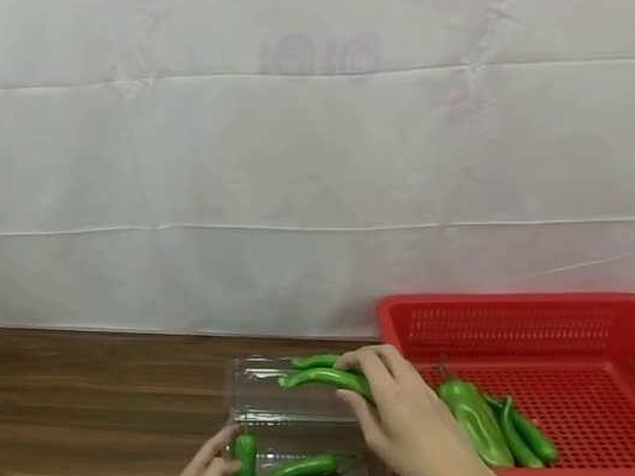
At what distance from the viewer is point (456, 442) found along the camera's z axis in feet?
1.47

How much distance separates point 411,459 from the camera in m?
0.43

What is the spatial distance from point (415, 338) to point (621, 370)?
9.89 inches

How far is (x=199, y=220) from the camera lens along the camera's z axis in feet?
2.11

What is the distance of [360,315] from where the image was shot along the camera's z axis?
0.76 m

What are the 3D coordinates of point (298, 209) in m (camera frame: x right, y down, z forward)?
(-0.022, -0.036, 0.636)

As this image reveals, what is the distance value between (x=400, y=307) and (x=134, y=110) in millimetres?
415

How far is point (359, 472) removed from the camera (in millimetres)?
621

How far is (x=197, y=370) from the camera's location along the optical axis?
2.393 ft

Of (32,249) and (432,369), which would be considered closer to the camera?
(32,249)

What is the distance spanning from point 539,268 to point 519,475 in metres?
0.27

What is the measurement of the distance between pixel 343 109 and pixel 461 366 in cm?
40.8

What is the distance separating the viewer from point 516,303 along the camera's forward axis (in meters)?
0.75

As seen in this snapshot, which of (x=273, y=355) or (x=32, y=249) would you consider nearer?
(x=32, y=249)

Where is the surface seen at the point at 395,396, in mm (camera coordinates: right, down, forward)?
(60, 141, 467)

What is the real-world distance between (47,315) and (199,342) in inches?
8.75

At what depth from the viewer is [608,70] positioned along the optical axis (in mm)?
582

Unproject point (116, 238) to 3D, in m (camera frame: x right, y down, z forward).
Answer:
(-0.244, 0.001, 0.655)

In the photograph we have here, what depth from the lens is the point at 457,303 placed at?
29.37 inches

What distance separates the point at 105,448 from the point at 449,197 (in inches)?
19.67
